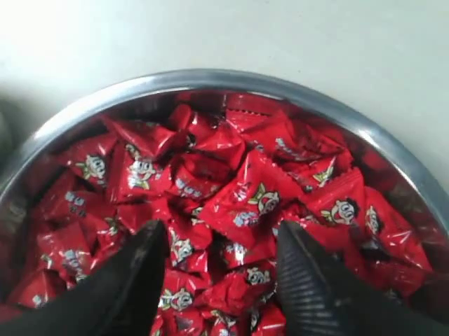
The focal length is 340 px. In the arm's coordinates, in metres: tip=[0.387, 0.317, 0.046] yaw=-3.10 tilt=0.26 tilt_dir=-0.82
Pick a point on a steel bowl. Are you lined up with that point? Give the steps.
Steel bowl: at (396, 173)
Spot straight below the gripper: (233, 215)
Offset right in the picture: about 0.062 m
Offset up in the picture: about 0.024 m
Picture right, in the arm's axes = (cos(yaw), sin(yaw)) = (cos(-3.10), sin(-3.10)) = (-0.999, -0.042)
Picture up, in the arm's axes = (-sin(yaw), cos(yaw)) = (0.042, -0.999)
Move = offset right * picture right + offset up * picture up = 0.062 * (-0.999, -0.042) + 0.024 * (0.042, -0.999) = (-0.061, -0.027) m
Target = tip + move = (0.387, 0.317) + (-0.061, -0.027) = (0.326, 0.290) m
Distance to move = sqrt((-0.061)^2 + (-0.027)^2) = 0.067 m
Lined up (within 0.02 m)? 0.067 >= 0.02, so no
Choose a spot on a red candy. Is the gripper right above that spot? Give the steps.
Red candy: at (86, 157)
Spot straight below the gripper: (233, 215)
Offset right in the picture: about -0.069 m
Offset up in the picture: about 0.022 m
Picture right, in the arm's axes = (cos(yaw), sin(yaw)) = (cos(-3.10), sin(-3.10)) = (-0.999, -0.042)
Picture up, in the arm's axes = (-sin(yaw), cos(yaw)) = (0.042, -0.999)
Move = offset right * picture right + offset up * picture up = -0.069 * (-0.999, -0.042) + 0.022 * (0.042, -0.999) = (0.070, -0.019) m
Target = tip + move = (0.387, 0.317) + (0.070, -0.019) = (0.457, 0.298) m
Distance to move = sqrt(0.070^2 + (-0.019)^2) = 0.073 m
Lined up (within 0.02 m)? 0.073 >= 0.02, so no
